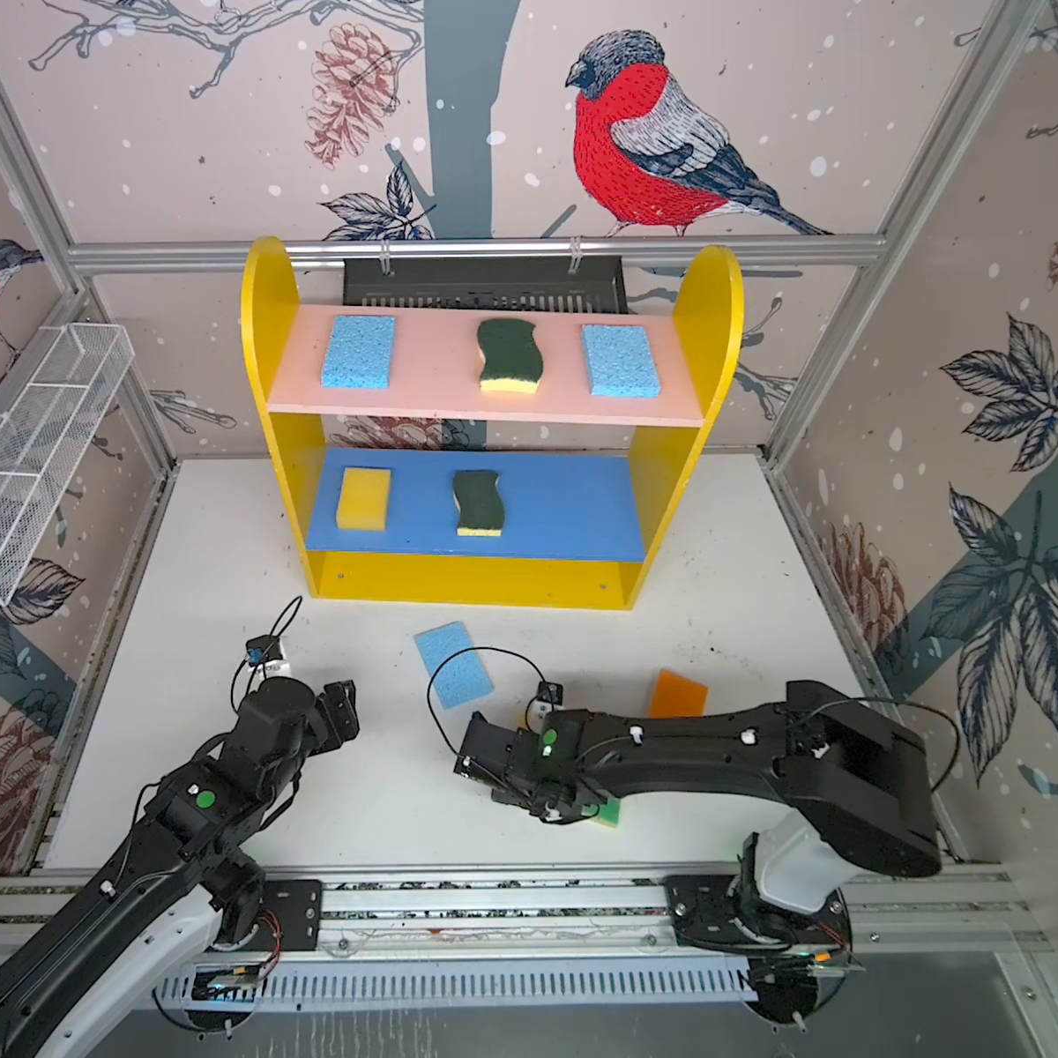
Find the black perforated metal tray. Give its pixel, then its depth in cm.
(410, 281), 95.8 cm
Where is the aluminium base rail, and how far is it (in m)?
(898, 914), 0.757 m
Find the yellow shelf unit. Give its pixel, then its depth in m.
(431, 453), 1.260 m
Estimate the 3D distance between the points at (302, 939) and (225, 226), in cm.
93.7
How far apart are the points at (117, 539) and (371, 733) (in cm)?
60.2
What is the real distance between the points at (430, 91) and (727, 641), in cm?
87.8
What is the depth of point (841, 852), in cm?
47.0
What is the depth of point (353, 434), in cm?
124.9
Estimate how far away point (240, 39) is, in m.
0.775
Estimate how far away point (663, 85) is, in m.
0.816
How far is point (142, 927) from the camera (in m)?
0.509
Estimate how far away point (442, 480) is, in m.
0.986
